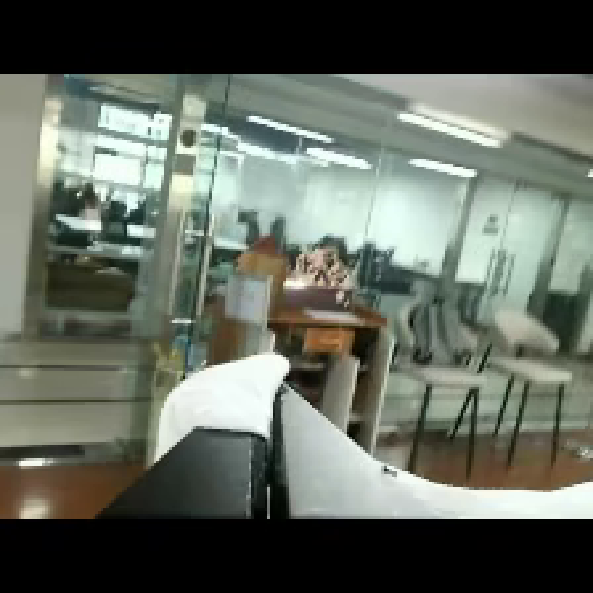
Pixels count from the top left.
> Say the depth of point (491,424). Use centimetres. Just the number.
376.8
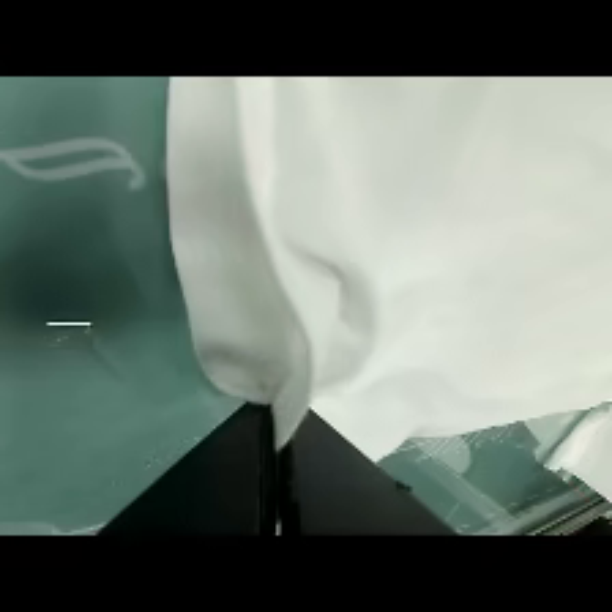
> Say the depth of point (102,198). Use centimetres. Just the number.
13.8
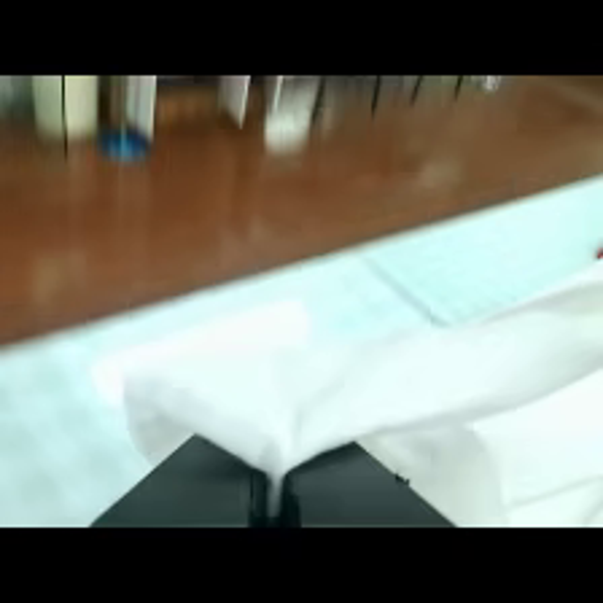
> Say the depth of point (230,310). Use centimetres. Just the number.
104.8
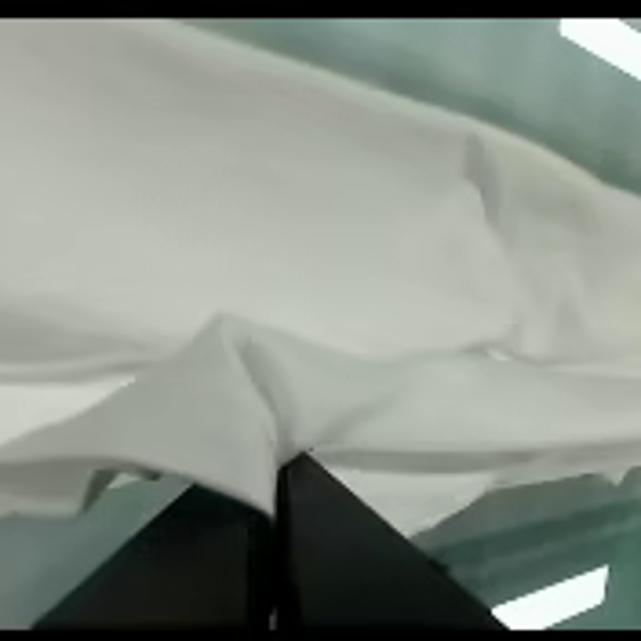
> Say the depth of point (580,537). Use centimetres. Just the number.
59.4
